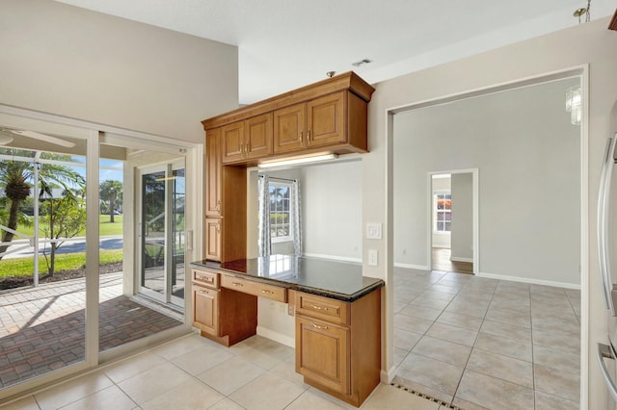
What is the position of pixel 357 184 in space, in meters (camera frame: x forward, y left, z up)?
(7.43, -1.30, 0.55)

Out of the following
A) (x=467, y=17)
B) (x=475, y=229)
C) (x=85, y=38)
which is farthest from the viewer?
(x=475, y=229)

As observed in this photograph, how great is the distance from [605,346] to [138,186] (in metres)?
4.02

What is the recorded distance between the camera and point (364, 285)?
2.21m

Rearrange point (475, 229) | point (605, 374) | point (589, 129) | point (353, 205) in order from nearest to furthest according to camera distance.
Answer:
1. point (605, 374)
2. point (589, 129)
3. point (475, 229)
4. point (353, 205)

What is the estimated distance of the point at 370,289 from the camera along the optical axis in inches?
85.3

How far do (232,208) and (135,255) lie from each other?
47.8 inches

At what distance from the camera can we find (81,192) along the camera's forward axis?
2.53m

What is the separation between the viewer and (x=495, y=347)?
2.92 m

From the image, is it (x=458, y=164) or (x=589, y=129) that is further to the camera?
(x=458, y=164)

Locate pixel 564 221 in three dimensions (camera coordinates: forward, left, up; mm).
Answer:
(5000, -4589, -302)

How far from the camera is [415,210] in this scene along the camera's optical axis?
21.9 ft

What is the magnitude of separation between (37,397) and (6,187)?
5.44 feet

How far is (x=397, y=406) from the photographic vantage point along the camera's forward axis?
6.79ft

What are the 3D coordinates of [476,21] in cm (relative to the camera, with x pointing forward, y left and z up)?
(327, -197, 215)

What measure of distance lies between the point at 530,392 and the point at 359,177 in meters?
5.62

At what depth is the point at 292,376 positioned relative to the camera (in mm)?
2430

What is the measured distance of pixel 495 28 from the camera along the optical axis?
11.2 feet

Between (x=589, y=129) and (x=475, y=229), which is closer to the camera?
(x=589, y=129)

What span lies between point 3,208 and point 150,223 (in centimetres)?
126

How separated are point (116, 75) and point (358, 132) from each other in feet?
7.64

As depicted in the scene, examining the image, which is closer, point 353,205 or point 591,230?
point 591,230

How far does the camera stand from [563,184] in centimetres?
500
